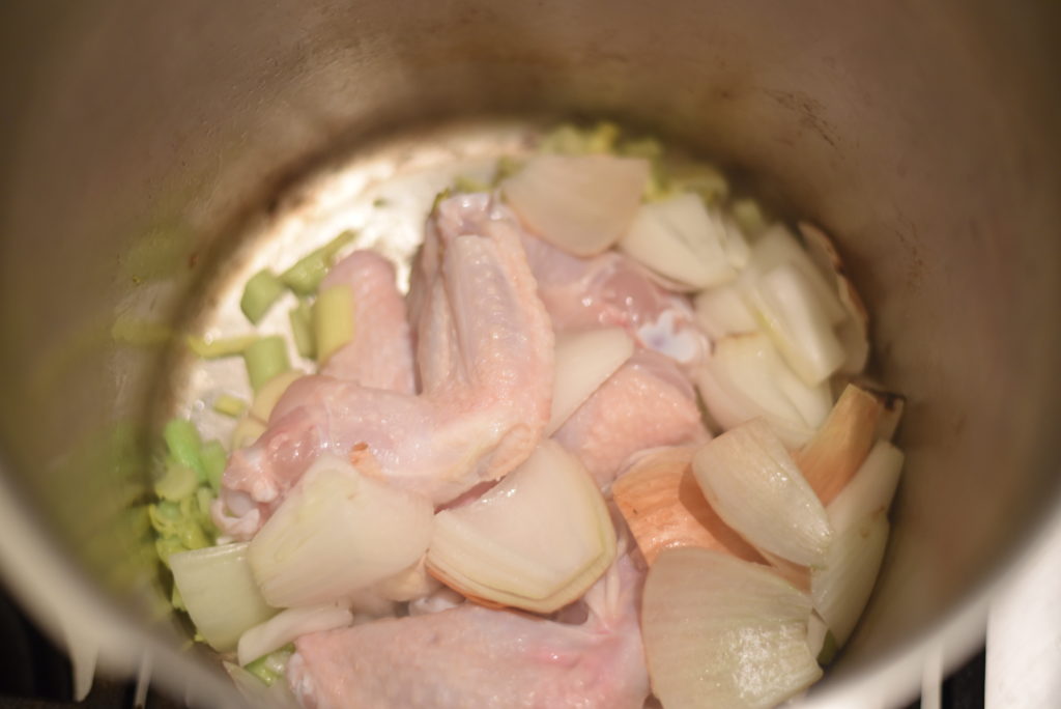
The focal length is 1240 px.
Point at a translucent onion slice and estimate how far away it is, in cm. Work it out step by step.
Location: (527, 536)
Endpoints: (436, 576), (604, 502)
Apparent size = √((604 - 436)² + (576 - 502)²) = 184 px
Physical size ≈ 5.3 cm
Depth = focal length × physical size / apparent size = 1240 × 5.3 / 184 = 35.7 cm
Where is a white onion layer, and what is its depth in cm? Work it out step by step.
Location: (337, 536)
Endpoints: (252, 568), (426, 500)
Apparent size = √((426 - 252)² + (568 - 500)²) = 187 px
Physical size ≈ 5.4 cm
Depth = focal length × physical size / apparent size = 1240 × 5.4 / 187 = 35.8 cm
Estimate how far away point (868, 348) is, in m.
0.430
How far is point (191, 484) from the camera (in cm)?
41.9
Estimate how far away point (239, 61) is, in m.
0.417
